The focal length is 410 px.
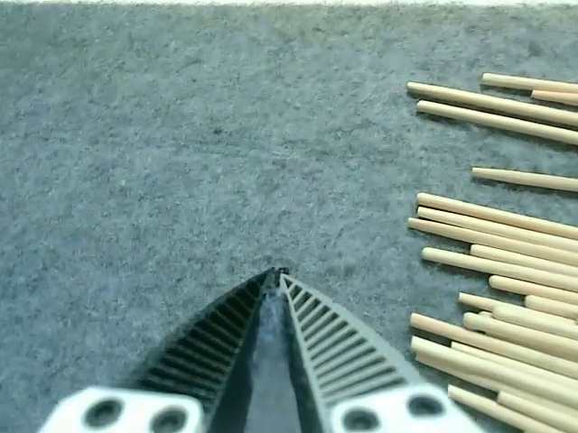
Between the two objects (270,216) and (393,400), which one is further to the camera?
(270,216)

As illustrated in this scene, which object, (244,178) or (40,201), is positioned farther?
(40,201)

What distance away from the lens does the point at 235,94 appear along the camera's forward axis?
244 mm

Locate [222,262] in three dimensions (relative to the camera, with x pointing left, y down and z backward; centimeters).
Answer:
(3.2, 2.3, -19.9)

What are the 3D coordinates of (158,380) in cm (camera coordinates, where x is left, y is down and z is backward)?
(2.7, 3.4, -8.5)

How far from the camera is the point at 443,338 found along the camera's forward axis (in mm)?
163

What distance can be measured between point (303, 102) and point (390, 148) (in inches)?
2.27

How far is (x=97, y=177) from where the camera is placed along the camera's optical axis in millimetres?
240

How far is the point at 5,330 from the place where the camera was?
0.685ft

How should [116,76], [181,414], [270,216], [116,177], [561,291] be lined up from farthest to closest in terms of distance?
[116,76], [116,177], [270,216], [561,291], [181,414]

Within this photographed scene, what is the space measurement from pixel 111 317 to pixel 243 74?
0.514ft

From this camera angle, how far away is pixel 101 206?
0.754 feet

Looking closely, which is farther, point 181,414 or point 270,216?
point 270,216

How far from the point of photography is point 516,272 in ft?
0.540

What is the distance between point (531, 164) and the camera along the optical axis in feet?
0.610

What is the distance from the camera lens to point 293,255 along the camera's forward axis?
192mm

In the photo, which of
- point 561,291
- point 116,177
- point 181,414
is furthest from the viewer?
point 116,177

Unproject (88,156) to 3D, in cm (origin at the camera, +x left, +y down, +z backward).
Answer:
(12.2, -3.6, -24.8)

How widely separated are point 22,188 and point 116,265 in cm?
9.3

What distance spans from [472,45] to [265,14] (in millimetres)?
130

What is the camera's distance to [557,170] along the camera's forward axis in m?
0.182

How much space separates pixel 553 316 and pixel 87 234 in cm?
22.3
